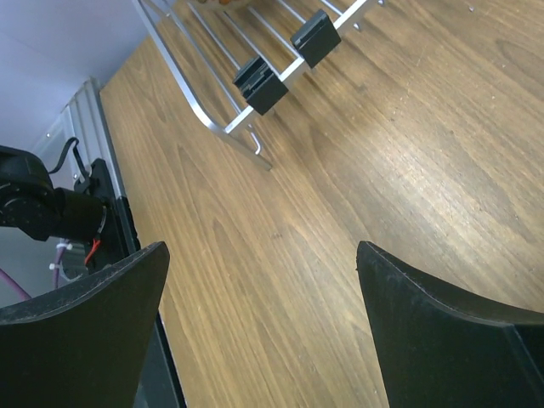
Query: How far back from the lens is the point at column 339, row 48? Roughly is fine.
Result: 0.32 meters
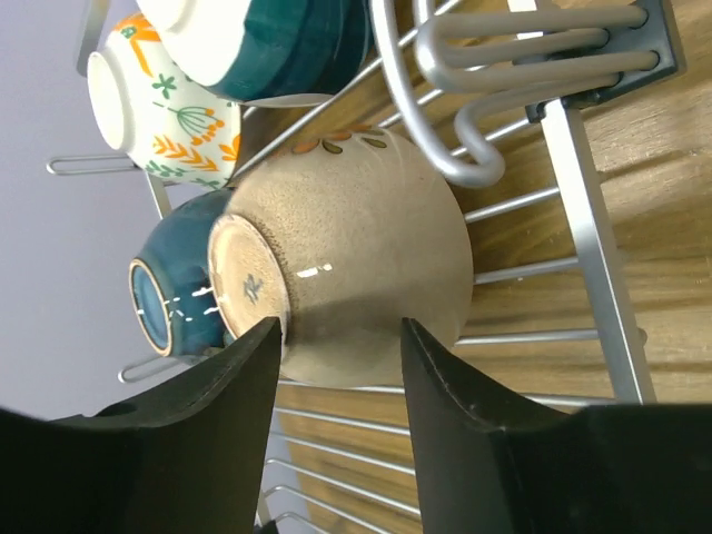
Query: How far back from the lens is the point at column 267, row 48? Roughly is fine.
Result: 0.15 meters
